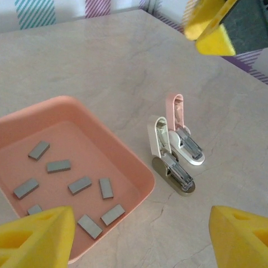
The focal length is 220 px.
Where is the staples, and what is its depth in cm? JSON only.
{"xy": [79, 184], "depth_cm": 25.9}
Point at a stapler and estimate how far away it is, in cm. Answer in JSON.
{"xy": [174, 159], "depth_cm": 29.4}
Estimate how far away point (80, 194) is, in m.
0.257
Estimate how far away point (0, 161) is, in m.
0.264
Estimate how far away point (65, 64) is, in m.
0.421
